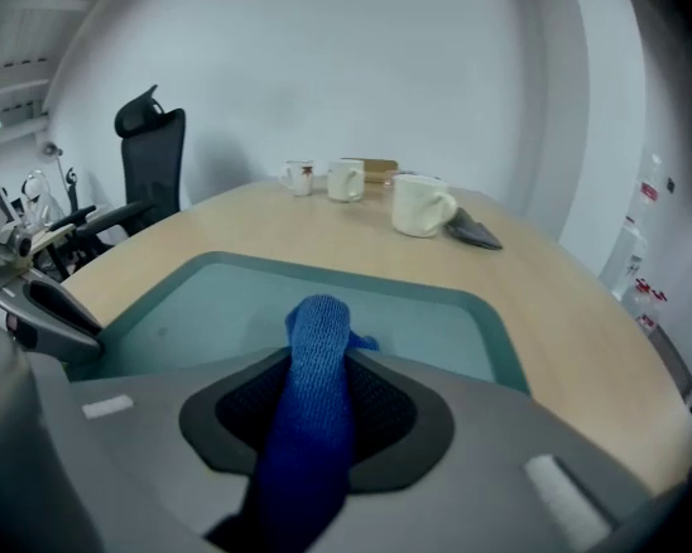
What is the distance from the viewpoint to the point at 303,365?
8.8 centimetres

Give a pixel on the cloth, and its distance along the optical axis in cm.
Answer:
[318,356], 9.2 cm

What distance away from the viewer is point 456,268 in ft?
0.791

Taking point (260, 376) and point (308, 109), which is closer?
point (260, 376)

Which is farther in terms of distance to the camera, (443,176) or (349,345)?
(443,176)

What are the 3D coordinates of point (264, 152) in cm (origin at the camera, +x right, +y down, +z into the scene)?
(-37.9, -59.1, 73.7)

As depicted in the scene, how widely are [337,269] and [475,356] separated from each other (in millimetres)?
162

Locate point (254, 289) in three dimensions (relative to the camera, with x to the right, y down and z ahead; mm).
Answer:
(-95, 15, 185)

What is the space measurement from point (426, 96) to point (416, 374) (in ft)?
3.027

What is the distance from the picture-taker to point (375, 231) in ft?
1.038

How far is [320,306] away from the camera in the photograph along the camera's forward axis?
11.2 centimetres

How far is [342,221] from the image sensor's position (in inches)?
13.72

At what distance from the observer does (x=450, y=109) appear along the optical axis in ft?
1.823

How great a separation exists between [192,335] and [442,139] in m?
0.958

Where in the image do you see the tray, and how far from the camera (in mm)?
[198, 311], 152 mm

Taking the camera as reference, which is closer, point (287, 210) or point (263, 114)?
point (287, 210)

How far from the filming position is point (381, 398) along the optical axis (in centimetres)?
7.1

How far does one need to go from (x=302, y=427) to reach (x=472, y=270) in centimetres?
26.1

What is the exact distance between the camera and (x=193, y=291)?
17.2cm
